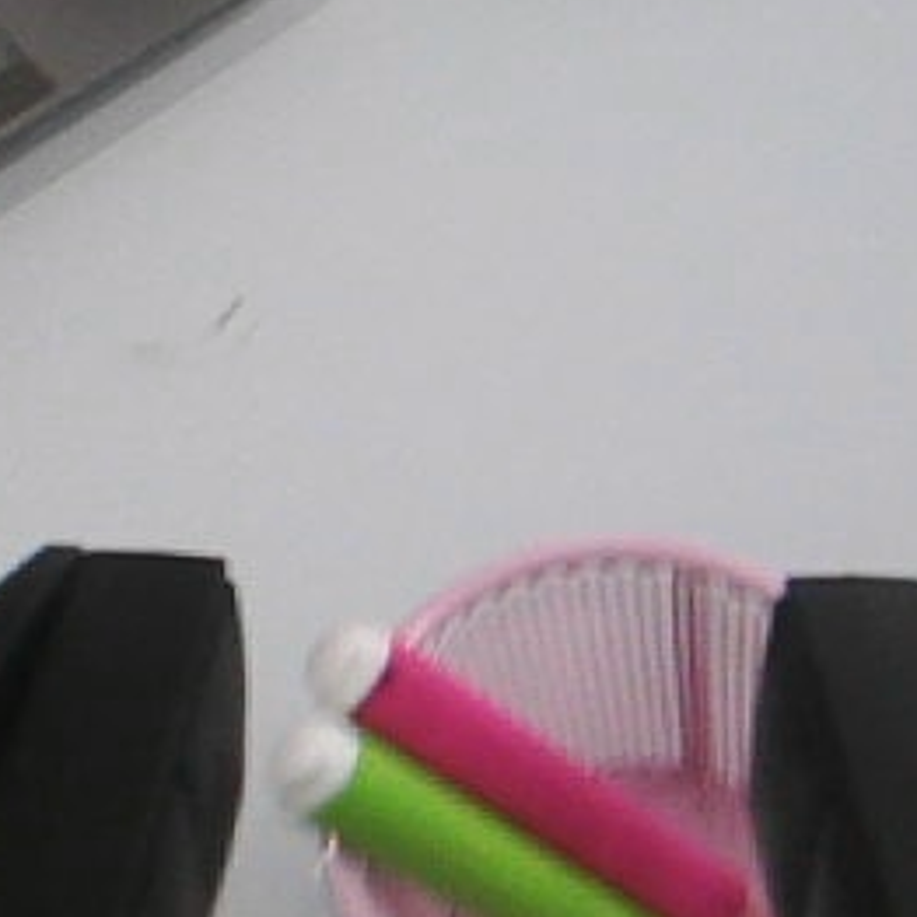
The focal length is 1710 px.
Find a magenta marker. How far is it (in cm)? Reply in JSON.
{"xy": [390, 687], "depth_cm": 25.7}
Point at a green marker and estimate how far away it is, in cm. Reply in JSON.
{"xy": [344, 782], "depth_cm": 24.6}
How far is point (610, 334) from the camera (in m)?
0.427
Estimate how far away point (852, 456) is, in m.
0.400
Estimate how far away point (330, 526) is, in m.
0.404
